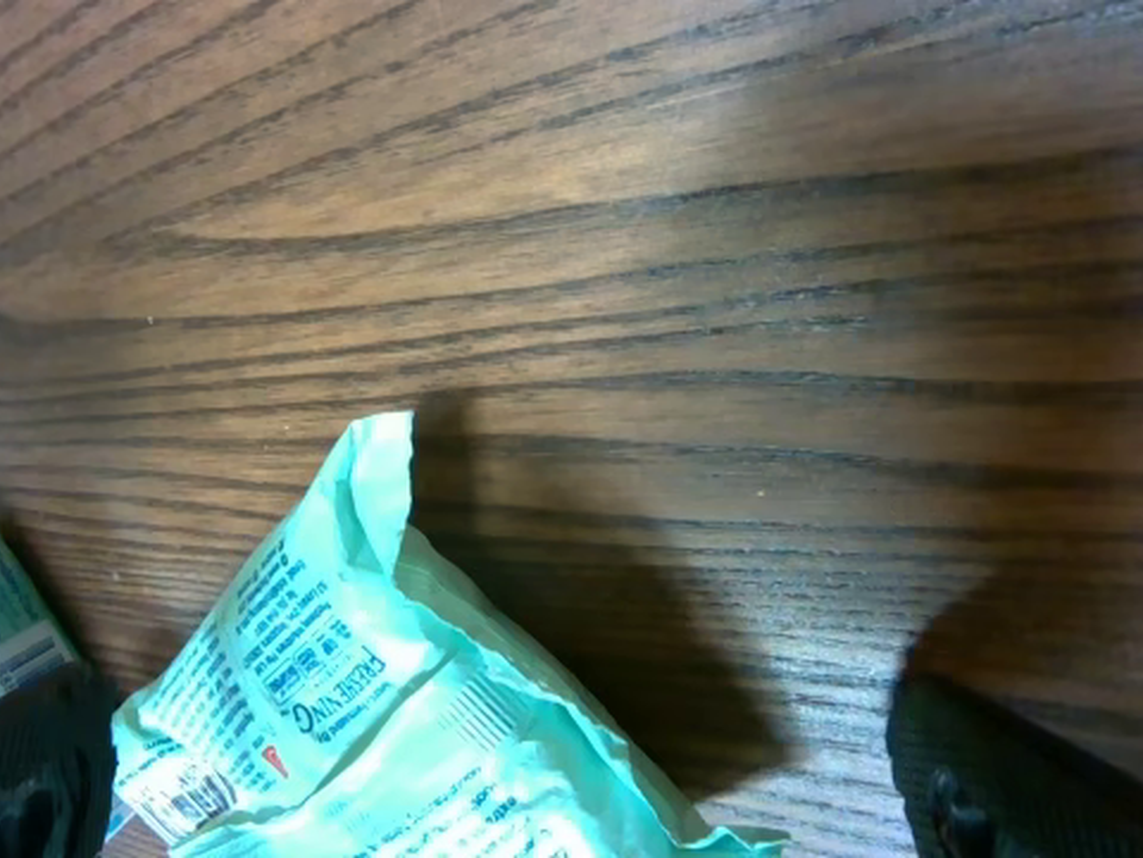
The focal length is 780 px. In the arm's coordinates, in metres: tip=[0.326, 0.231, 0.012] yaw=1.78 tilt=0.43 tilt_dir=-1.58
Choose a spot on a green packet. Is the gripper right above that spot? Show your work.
Green packet: pixel (360, 723)
Where the gripper would land: (525, 708)
Offset right in the picture ≈ -0.020 m
Offset up in the picture ≈ -0.005 m
Picture right, in the arm's axes = (cos(yaw), sin(yaw)) = (cos(1.78), sin(1.78)) = (-0.208, 0.978)
Picture up, in the arm's axes = (-sin(yaw), cos(yaw)) = (-0.978, -0.208)
Move = offset right * picture right + offset up * picture up = -0.020 * (-0.208, 0.978) + (-0.005) * (-0.978, -0.208) = (0.009, -0.019) m
Target = tip + move = (0.326, 0.231) + (0.009, -0.019) = (0.335, 0.212) m
Length of the move = sqrt(0.009^2 + (-0.019)^2) = 0.021 m
Lined up (within 0.02 m)? 0.021 >= 0.02, so no
